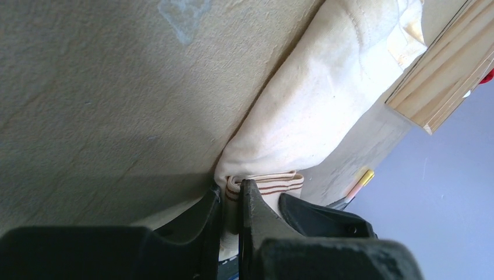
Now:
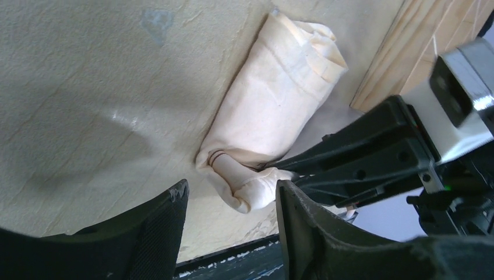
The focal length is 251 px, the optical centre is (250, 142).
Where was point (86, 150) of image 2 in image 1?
[65, 195]
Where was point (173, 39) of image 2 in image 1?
[208, 33]
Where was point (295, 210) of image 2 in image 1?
on the gripper
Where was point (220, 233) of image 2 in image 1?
hidden
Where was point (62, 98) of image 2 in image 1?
[17, 134]
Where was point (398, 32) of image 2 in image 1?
[466, 22]
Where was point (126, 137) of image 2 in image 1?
[126, 171]
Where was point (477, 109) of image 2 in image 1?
out of view
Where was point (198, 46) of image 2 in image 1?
[242, 43]
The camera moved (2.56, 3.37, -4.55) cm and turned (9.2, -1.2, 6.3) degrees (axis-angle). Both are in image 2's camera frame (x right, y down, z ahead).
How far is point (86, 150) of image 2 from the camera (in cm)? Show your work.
Same point in image 1: (65, 195)
Lens distortion: small
Without the rotation = (65, 195) rotated by (-9.2, 1.2, -6.3) degrees = (73, 259)
Shift in y = 259 − 150 = 109 px
Pixels from centre = 259 − 142 = 117 px
Depth = (focal length × move down − pixels from centre × move ahead) / shift = (251 × 3.37 − 117 × (-4.55)) / 109 = (845.87 − (-532.35)) / 109 = 1378.22 / 109 = 12.6 cm
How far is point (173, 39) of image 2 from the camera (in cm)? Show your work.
Same point in image 1: (208, 33)
Lens distortion: small
Without the rotation = (208, 33) rotated by (-9.2, 1.2, -6.3) degrees = (207, 83)
Shift in y = 83 − 39 = 44 px
Pixels from centre = 83 − 142 = -59 px
Depth = (focal length × move down − pixels from centre × move ahead) / shift = (251 × 3.37 − (-59) × (-4.55)) / 44 = (845.87 − 268.45) / 44 = 577.42 / 44 = 13.1 cm
